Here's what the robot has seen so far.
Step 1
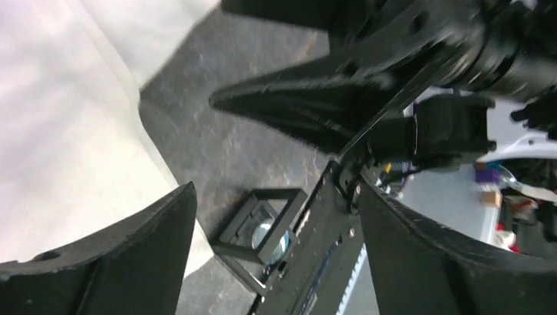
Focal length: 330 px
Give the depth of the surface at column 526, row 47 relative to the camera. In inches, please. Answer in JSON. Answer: {"estimate_in": 7.1}
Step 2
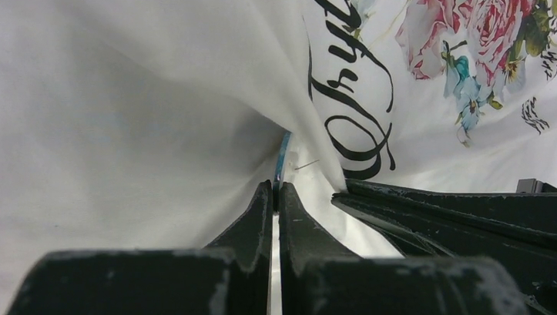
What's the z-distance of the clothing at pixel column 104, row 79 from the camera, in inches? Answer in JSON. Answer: {"estimate_in": 4.3}
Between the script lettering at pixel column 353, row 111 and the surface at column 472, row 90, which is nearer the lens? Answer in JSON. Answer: {"estimate": "script lettering at pixel column 353, row 111"}
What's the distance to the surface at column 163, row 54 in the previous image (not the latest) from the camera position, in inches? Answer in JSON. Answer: {"estimate_in": 10.9}
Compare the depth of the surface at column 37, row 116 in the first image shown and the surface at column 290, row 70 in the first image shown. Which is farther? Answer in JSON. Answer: {"estimate": "surface at column 37, row 116 in the first image shown"}
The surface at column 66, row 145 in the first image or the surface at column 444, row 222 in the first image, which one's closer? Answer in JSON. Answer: {"estimate": "surface at column 66, row 145 in the first image"}
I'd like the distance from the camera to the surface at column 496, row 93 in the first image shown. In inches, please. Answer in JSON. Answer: {"estimate_in": 7.9}
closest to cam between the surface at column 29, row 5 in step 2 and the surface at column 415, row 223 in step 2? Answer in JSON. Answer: {"estimate": "surface at column 29, row 5 in step 2"}
